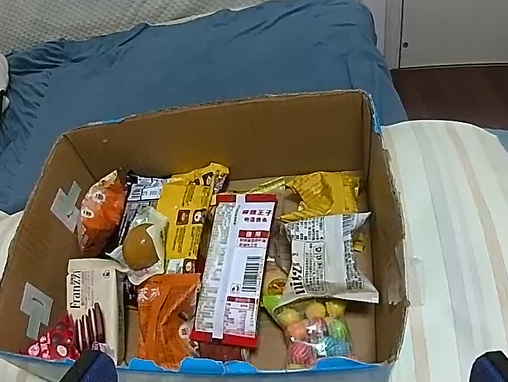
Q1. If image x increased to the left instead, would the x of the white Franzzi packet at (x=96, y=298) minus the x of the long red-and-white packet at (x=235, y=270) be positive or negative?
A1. positive

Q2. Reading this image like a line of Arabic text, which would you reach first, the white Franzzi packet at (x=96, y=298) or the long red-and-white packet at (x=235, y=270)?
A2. the long red-and-white packet

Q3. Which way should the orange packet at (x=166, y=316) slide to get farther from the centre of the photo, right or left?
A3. left

